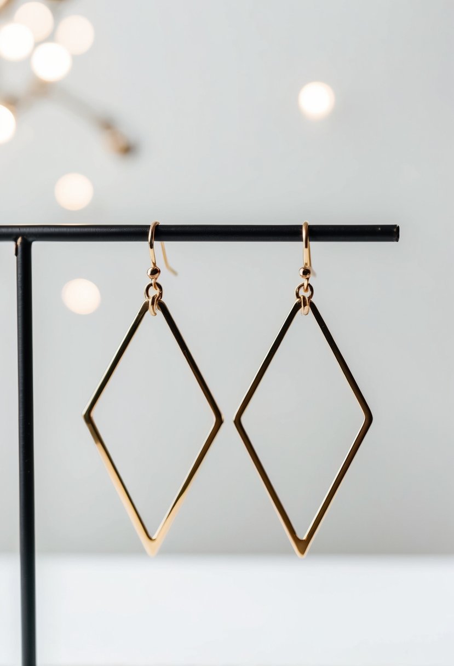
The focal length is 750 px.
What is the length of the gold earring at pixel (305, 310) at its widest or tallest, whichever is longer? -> ~6.2 cm
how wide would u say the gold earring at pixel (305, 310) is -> ~2.3 cm
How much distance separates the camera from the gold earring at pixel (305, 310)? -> ~14.5 cm
